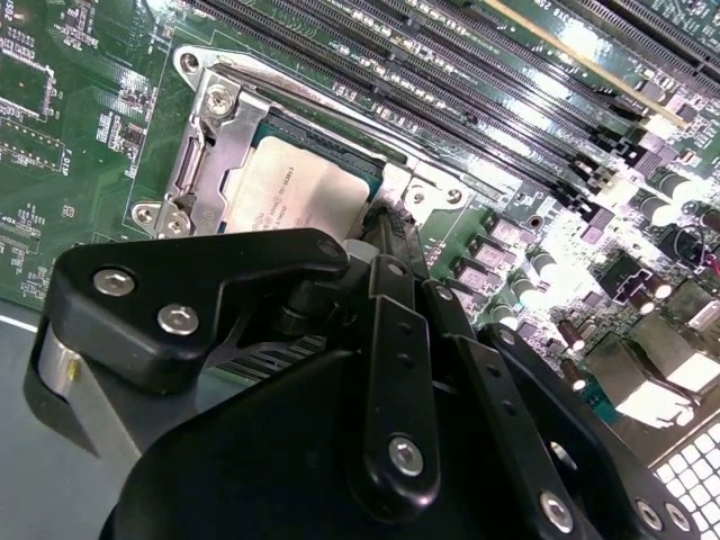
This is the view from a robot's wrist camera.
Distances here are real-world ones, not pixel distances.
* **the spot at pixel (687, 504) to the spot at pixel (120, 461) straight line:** 18.8cm
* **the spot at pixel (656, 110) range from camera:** 11.9cm
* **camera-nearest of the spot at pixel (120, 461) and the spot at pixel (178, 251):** the spot at pixel (120, 461)
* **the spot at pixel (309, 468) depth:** 6.4cm
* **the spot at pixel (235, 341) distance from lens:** 10.1cm
